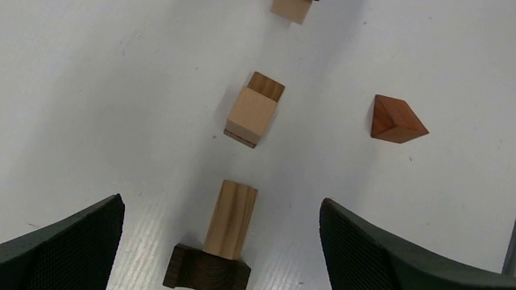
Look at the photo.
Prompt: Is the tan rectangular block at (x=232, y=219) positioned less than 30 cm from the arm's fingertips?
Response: Yes

